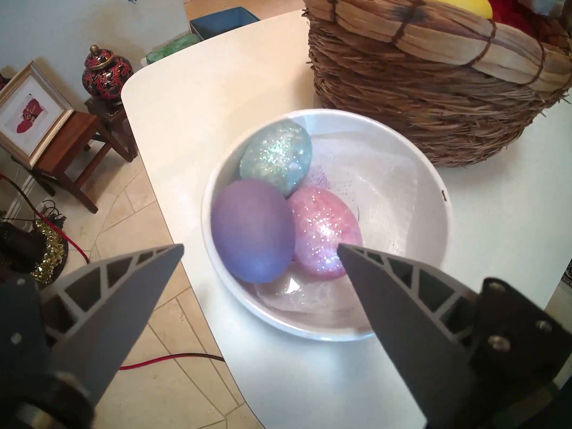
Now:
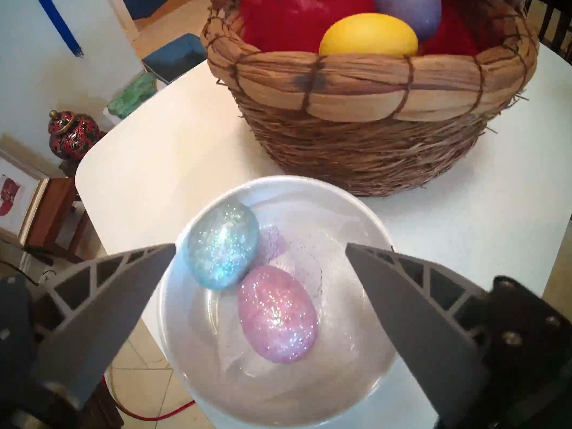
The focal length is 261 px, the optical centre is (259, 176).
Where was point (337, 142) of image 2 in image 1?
[411, 86]
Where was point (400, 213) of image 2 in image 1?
hidden
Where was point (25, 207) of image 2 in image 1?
[43, 131]
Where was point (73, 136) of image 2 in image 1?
[107, 75]
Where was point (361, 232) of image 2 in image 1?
[411, 180]
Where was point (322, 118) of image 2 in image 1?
[408, 53]
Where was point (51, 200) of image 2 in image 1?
[70, 131]
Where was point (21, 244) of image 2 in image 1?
[30, 165]
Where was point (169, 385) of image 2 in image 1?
[138, 338]
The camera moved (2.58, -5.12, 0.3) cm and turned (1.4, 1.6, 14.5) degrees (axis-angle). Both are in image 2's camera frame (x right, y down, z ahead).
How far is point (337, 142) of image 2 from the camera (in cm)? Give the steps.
Match in image 1: (411, 86)
Lens distortion: too large to triangulate
Depth by eye ~ 15.0 cm
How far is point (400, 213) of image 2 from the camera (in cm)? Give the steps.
Match in image 1: hidden, so can't triangulate
Depth by eye ~ 20.0 cm
